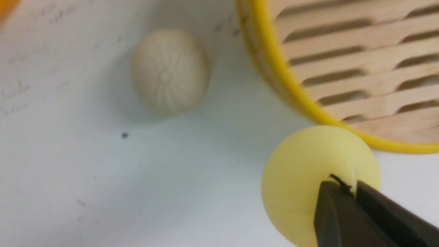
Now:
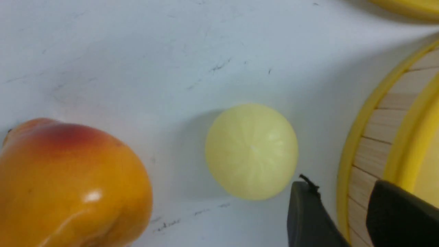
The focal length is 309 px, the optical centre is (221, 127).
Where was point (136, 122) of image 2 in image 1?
out of view
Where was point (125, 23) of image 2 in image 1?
out of view
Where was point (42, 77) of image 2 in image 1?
out of view
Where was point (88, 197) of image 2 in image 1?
out of view
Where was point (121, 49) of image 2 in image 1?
out of view
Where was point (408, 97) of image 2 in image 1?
out of view
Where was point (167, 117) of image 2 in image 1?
out of view
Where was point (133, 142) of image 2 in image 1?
out of view
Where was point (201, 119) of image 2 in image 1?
out of view
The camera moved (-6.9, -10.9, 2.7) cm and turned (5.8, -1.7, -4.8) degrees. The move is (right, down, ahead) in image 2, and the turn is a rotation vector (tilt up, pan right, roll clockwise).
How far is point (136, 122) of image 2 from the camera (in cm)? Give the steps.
Same point in image 1: out of view, so can't triangulate
Depth by eye ≈ 20.2 cm
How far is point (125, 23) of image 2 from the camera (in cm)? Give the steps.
Same point in image 1: out of view, so can't triangulate
Depth by eye ≈ 19.9 cm
